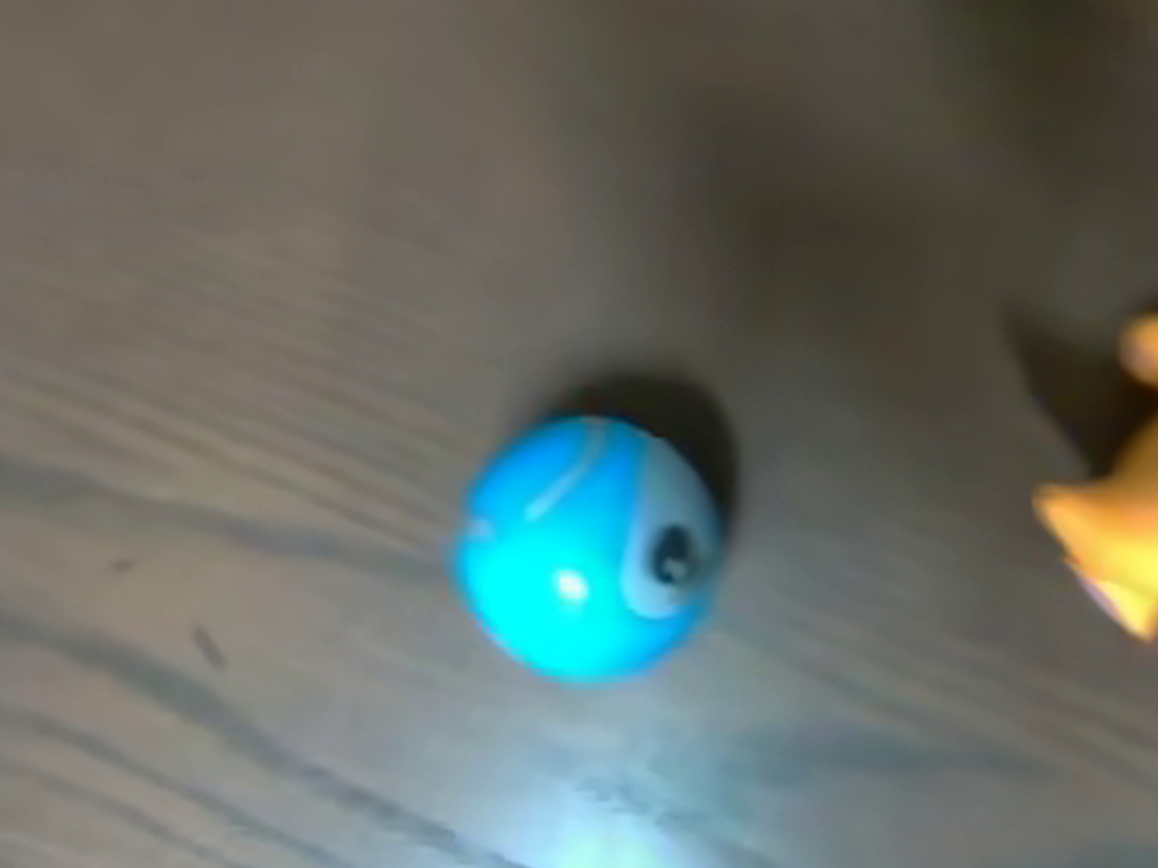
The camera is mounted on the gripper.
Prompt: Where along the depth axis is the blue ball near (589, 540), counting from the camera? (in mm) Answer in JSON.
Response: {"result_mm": 235}

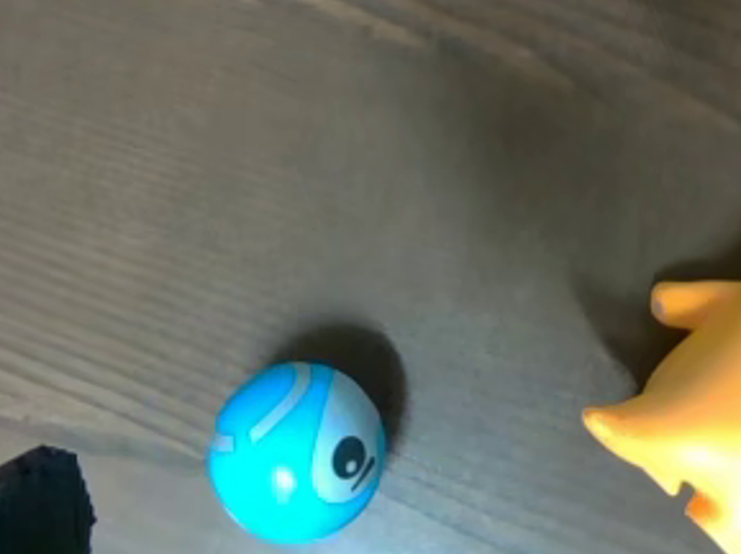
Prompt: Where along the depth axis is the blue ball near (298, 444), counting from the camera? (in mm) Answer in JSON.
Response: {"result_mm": 261}

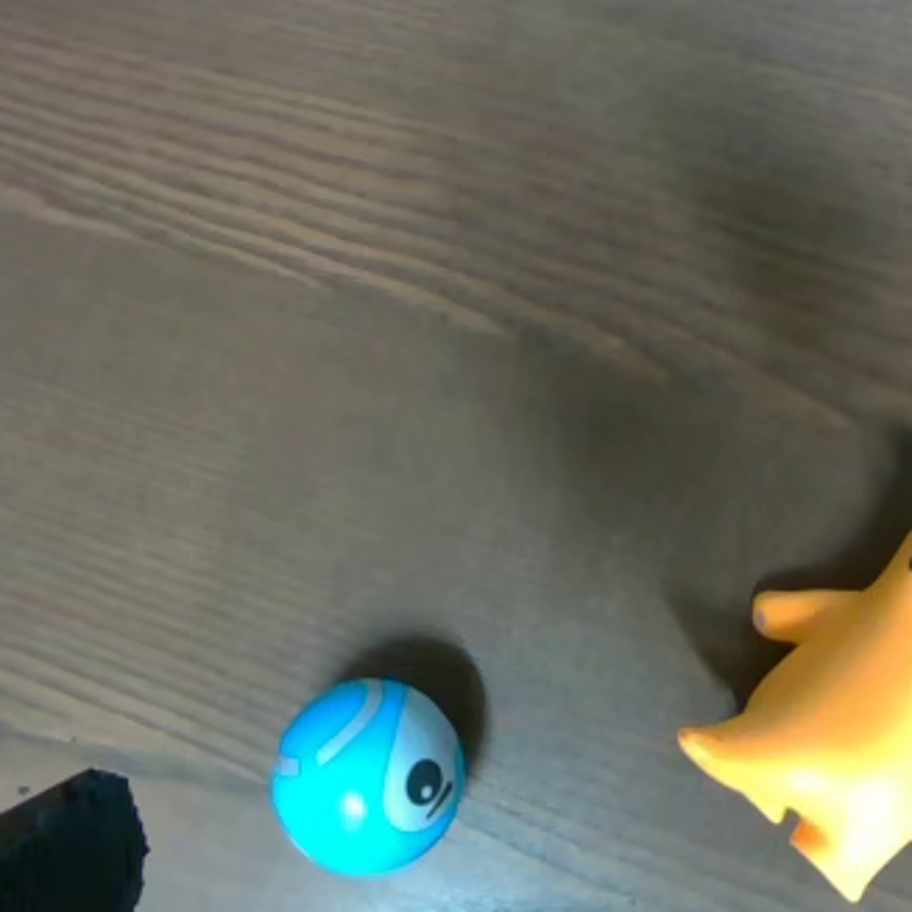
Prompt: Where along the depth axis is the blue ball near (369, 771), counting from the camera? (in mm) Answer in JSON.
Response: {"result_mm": 261}

